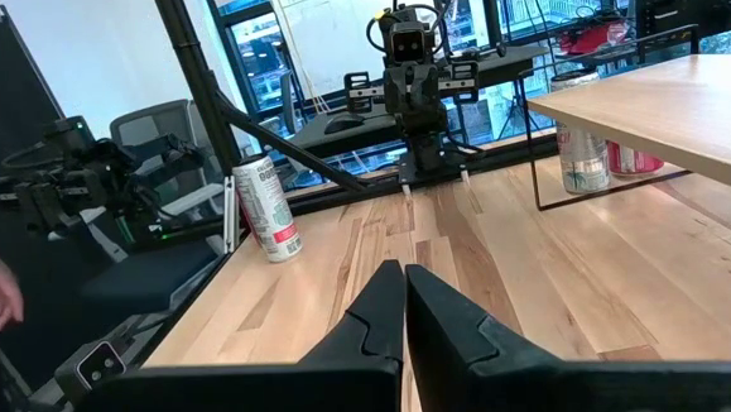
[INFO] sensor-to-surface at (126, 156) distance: 80 centimetres.
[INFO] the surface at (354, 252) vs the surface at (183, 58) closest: The surface at (354, 252).
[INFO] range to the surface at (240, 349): 44 centimetres.
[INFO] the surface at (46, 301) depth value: 216 centimetres.
